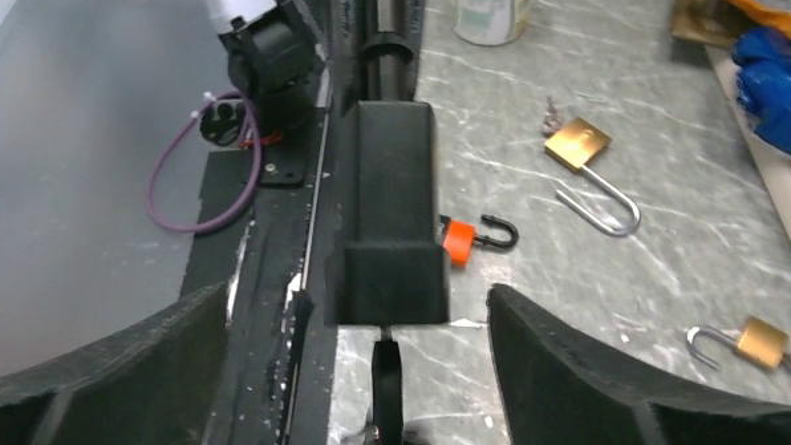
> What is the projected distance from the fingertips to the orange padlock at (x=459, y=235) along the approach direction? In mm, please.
Approx. 234 mm.
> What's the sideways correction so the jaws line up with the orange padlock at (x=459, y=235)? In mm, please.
83 mm right, approximately.
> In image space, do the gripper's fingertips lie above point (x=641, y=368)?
Yes.
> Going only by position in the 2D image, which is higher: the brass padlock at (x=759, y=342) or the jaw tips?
In the 2D image, the jaw tips appear higher than the brass padlock at (x=759, y=342).
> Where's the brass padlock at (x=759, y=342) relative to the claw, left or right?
From what I can see, right.
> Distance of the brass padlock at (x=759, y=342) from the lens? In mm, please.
It's 433 mm away.
